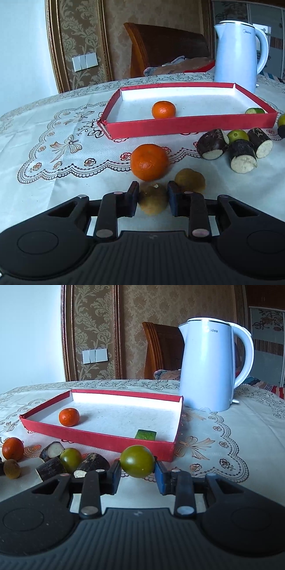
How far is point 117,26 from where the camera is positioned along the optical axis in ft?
3.372

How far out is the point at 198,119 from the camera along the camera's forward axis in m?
0.240

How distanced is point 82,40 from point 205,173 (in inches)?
40.30

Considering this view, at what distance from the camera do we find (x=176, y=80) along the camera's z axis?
57.7 cm

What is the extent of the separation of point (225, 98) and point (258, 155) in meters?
0.237

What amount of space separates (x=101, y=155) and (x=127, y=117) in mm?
117

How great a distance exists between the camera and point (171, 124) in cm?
24.6

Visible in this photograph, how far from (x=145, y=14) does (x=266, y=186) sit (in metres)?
1.631

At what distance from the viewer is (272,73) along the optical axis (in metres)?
2.432

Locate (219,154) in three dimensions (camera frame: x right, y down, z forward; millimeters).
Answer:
(98, 15, 193)

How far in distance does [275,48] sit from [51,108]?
3.887 meters

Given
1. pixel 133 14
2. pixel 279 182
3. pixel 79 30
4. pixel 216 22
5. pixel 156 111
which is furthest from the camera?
pixel 216 22

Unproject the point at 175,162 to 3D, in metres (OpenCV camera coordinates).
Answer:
(0.043, 0.026, 0.209)

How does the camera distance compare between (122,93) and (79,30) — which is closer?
(122,93)

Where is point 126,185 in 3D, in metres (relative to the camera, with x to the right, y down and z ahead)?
(-0.019, 0.049, 0.185)

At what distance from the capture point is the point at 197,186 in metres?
0.151

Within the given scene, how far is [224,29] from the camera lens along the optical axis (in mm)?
365

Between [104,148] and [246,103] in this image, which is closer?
[104,148]

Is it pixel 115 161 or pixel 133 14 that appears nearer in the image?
pixel 115 161

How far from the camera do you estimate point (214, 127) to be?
25.2 centimetres

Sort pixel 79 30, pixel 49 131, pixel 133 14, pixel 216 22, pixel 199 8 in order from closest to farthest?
pixel 49 131
pixel 79 30
pixel 133 14
pixel 199 8
pixel 216 22

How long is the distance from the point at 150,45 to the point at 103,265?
4.782 ft

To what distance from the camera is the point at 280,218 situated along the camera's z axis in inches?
4.36
